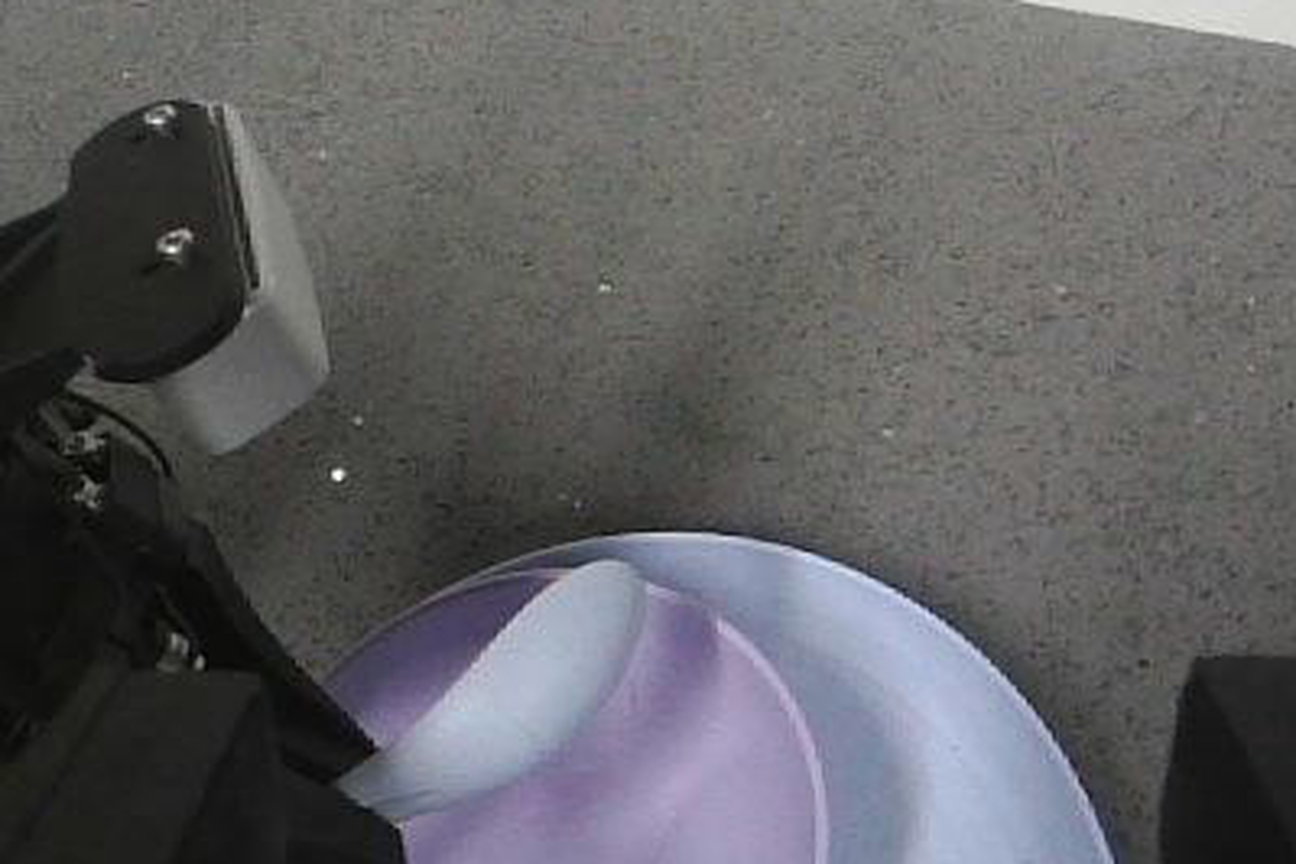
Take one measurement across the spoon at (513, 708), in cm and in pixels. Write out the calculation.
Actual span ≈ 2.6 cm
Edges: (472, 664), (554, 752)
Apparent span = √((554 − 472)² + (752 − 664)²) = 120 px
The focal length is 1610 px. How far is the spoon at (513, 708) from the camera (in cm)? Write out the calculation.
Depth = focal length × actual span / apparent span = 1610 × 2.6 / 120 = 34.9 cm
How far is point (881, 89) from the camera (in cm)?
59.8
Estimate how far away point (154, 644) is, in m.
0.309
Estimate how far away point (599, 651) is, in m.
0.362
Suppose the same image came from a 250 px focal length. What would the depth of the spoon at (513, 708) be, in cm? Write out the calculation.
Depth = focal length × actual span / apparent span = 250 × 2.6 / 120 = 5.4 cm
